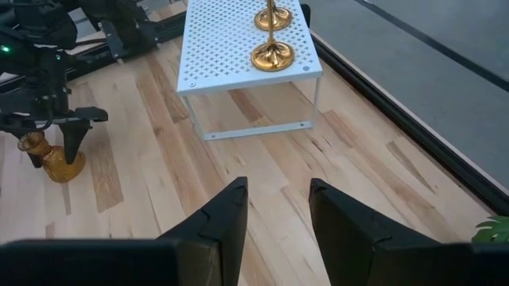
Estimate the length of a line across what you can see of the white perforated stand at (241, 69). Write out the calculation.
Physical size: about 21.9 cm
Edge pixels: (180, 69), (321, 69)
Size in pixels = 321 - 180 = 141 px
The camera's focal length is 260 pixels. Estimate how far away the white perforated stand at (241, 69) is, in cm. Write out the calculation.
Distance = focal length * physical size / size in pixels = 260 * 21.9 / 141 = 40.4 cm
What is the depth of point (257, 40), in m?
0.433
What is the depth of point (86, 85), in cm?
63.1
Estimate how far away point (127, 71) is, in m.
0.643
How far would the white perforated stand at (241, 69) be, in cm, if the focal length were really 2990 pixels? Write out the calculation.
Distance = focal length * physical size / size in pixels = 2990 * 21.9 / 141 = 464.4 cm
